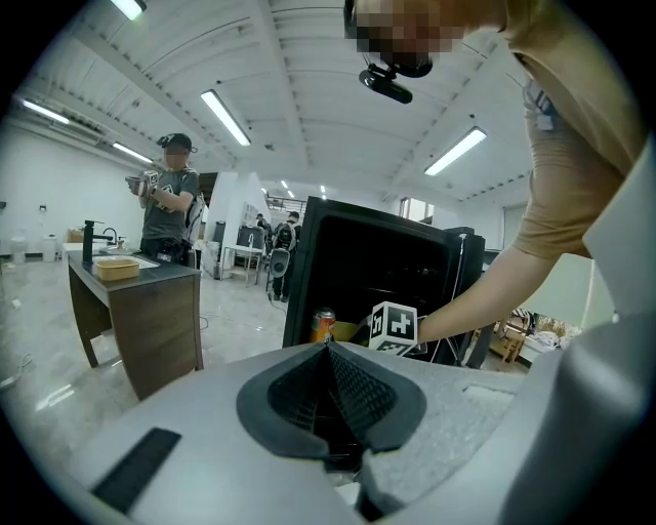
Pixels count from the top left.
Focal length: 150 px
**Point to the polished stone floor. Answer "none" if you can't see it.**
(241,324)

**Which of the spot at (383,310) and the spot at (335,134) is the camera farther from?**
the spot at (335,134)

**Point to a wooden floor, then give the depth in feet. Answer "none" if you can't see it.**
none

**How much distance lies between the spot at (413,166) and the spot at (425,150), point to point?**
1.4 feet

